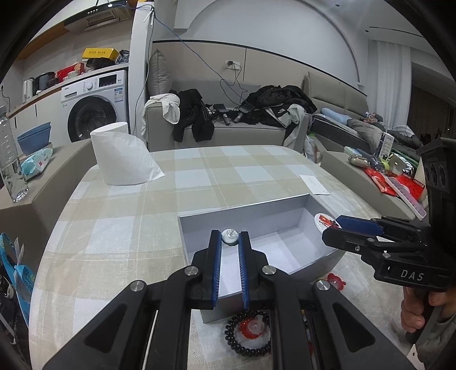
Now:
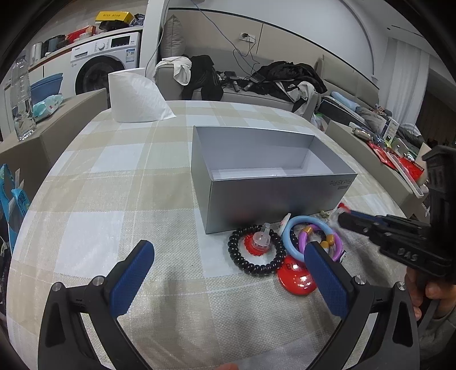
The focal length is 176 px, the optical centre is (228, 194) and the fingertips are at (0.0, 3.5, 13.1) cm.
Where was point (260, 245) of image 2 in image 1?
[255, 333]
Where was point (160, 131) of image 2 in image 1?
[150, 198]
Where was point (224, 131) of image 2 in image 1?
[209, 216]
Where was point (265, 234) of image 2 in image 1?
[258, 322]
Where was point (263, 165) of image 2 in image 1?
[258, 234]
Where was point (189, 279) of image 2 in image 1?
[193, 363]
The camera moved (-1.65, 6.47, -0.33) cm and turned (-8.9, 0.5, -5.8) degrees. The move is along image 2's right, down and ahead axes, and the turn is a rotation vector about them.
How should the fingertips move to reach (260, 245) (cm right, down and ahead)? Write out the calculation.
Match in image 1: (255, 333)
Lens distortion: too large to triangulate
Estimated depth: about 14.5 cm
Right of the camera: about 2.8 cm
Down from the camera: about 4.3 cm
Offset = (right, down, depth) - fingertips = (2.8, 4.3, 14.5) - (0.0, 3.5, 13.1) = (2.8, 0.8, 1.4) cm
If I closed now, would that point be between the fingertips? maybe
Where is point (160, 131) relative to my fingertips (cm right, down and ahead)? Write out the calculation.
Match in image 1: (150, 198)
Lens distortion: too large to triangulate
Estimated depth: about 30.1 cm
Right of the camera: about -12.7 cm
Down from the camera: about -12.0 cm
Offset = (right, down, depth) - fingertips = (-12.7, -12.0, 30.1) - (0.0, 3.5, 13.1) = (-12.7, -15.5, 17.0) cm
If I closed now, would that point be between the fingertips? no
